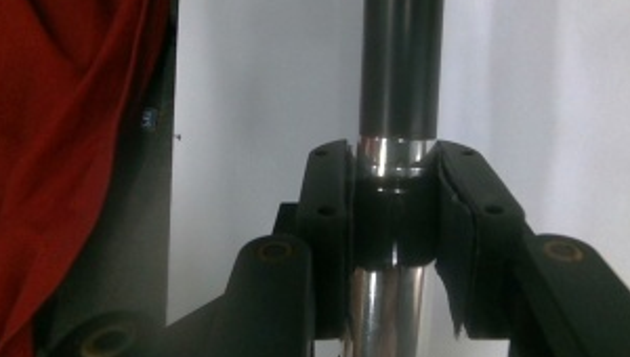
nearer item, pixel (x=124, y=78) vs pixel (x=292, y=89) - pixel (x=292, y=89)
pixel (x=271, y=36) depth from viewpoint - 159 mm
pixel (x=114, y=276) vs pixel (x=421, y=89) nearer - pixel (x=421, y=89)
